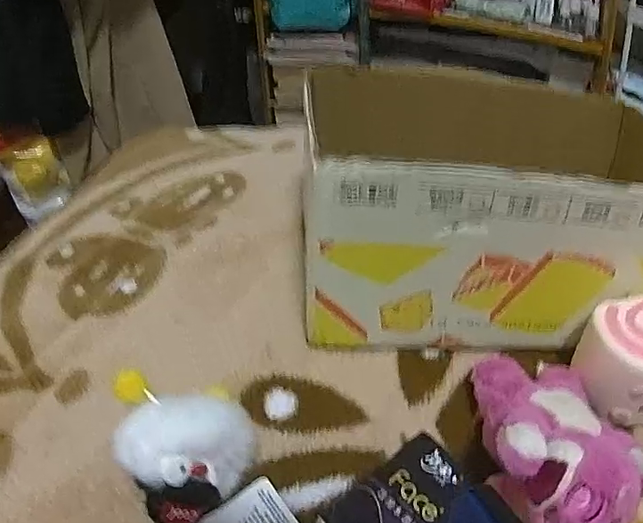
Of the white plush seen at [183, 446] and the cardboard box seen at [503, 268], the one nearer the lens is the white plush.
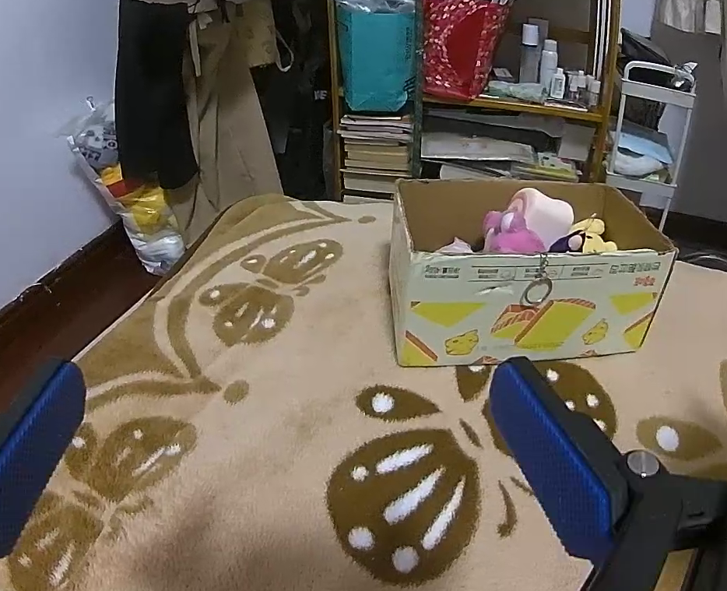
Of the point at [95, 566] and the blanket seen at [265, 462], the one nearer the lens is the point at [95, 566].
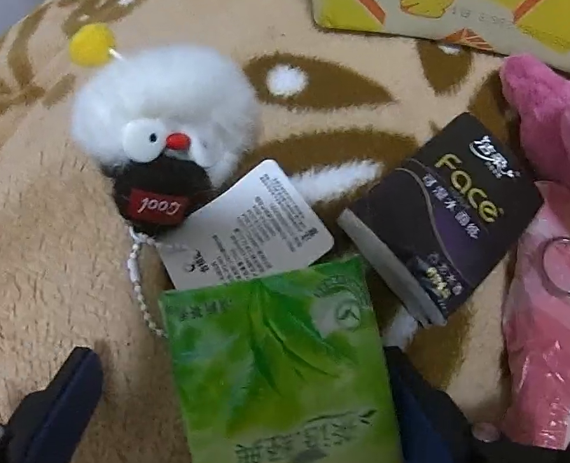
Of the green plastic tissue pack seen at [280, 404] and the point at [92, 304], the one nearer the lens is the green plastic tissue pack seen at [280, 404].
